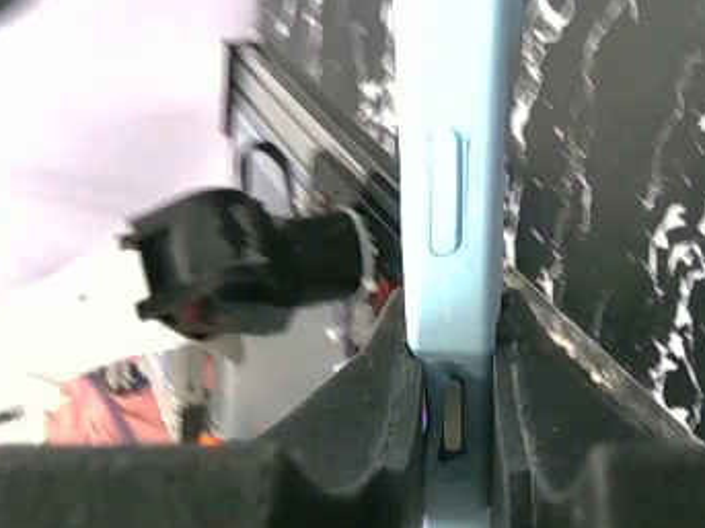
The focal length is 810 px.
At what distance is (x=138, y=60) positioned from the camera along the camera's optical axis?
2.435 ft

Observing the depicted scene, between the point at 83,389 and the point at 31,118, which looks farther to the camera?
the point at 83,389

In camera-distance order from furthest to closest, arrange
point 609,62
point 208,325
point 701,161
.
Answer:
point 208,325 > point 609,62 > point 701,161

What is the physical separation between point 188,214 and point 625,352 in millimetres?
270

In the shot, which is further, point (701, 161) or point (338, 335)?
point (338, 335)

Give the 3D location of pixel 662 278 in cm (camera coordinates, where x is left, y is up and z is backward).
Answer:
(-12.7, -0.6, -31.7)

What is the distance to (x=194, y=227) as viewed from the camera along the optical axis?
490mm

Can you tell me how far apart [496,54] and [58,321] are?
0.46 m

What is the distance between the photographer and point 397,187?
0.52 m

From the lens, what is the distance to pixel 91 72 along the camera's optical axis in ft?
2.40

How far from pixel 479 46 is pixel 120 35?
2.306ft

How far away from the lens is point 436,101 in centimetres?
8.3

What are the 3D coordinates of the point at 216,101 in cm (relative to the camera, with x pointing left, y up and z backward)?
(12.9, 15.7, -79.4)

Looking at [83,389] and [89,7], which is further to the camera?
[83,389]

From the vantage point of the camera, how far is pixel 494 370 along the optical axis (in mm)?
106

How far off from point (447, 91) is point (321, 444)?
0.123 ft

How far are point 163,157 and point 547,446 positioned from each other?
0.77 metres

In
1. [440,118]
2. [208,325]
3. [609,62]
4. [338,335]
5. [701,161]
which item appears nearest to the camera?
[440,118]

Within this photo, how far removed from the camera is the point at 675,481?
0.03m

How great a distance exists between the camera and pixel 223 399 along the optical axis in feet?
3.27

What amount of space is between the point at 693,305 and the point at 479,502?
0.23 meters

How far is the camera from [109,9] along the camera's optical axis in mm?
708

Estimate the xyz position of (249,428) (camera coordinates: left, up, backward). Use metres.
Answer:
(0.108, -0.176, -0.913)
